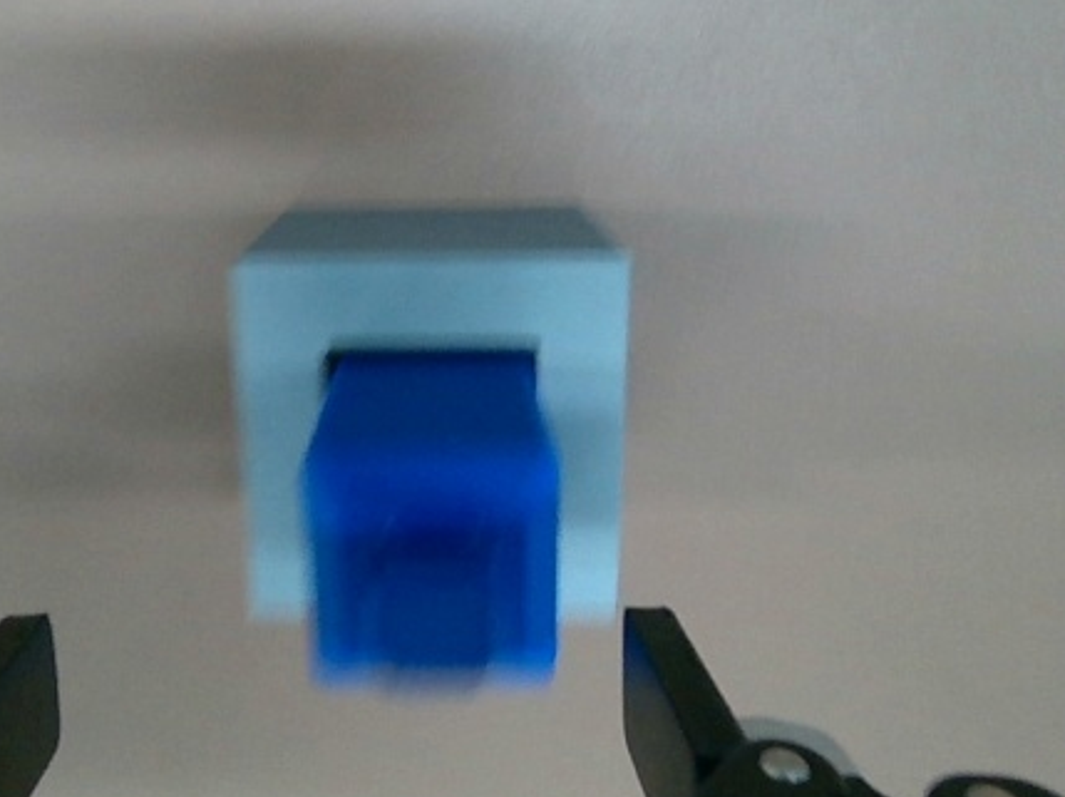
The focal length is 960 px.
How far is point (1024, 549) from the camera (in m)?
0.31
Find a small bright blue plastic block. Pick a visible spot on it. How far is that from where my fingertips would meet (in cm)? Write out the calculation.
Where the fingertips would meet: at (348, 603), depth ~ 15.5 cm
Small bright blue plastic block: at (433, 458), depth ~ 17.3 cm
Ahead = object depth - fingertip depth = 17.3 - 15.5 = 1.8 cm
Right of the fingertips ~ 1.4 cm
Down from the fingertips ~ -2.0 cm
Total distance = sqrt(ahead**2 + right**2 + down**2) = sqrt(1.8**2 + 1.4**2 + (-2.0)**2) = 3.0 cm
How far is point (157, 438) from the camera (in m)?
0.32
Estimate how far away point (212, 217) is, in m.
0.30
